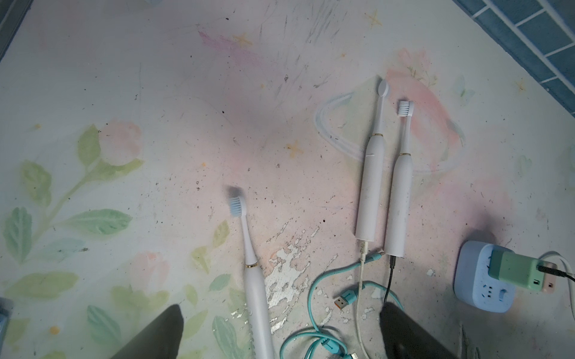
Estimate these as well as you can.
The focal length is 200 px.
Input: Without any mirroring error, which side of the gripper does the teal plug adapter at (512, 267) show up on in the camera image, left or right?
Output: right
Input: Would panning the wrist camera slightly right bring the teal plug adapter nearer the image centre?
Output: yes
